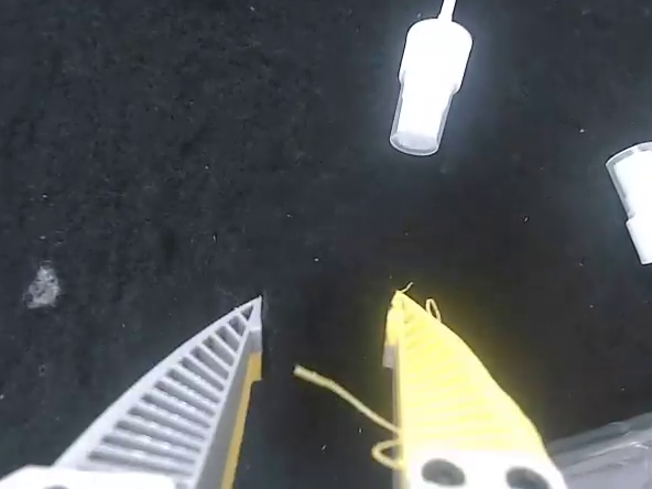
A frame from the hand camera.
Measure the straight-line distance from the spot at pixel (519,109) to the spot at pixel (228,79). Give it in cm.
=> ~11.2 cm
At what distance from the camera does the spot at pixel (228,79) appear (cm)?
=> ~18.0 cm
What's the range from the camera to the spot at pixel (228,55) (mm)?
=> ~183 mm
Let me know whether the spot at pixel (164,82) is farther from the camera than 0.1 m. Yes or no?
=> Yes
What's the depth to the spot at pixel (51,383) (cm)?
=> ~15.0 cm
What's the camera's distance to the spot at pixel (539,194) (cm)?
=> ~19.0 cm
